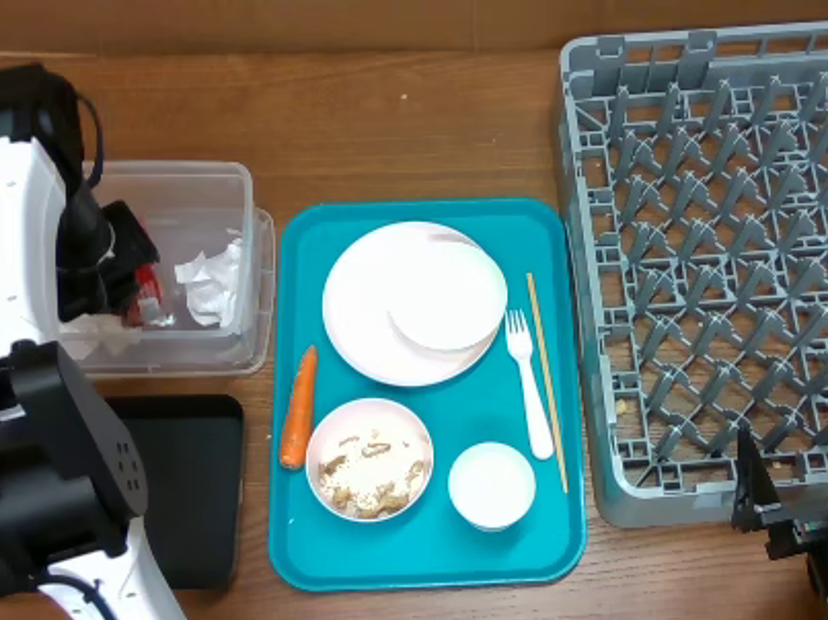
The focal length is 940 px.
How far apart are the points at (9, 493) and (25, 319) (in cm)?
9.8
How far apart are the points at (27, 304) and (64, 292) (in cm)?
25.3
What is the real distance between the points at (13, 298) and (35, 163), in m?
0.12
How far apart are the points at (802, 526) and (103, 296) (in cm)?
58.4
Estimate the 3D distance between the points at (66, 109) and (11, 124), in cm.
12.9
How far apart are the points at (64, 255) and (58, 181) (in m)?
0.12
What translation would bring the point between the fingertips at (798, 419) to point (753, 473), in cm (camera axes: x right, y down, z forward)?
-4.7, 3.8, -3.9
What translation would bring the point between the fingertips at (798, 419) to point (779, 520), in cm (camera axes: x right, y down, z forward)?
-3.1, 7.2, -5.3
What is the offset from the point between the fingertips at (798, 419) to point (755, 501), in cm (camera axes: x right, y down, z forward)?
-5.0, 5.7, -5.7
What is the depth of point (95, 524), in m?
0.54
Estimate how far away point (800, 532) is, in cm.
67.9
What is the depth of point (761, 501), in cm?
69.0
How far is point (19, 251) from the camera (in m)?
0.55
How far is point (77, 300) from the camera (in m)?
0.77
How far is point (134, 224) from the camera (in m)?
0.79
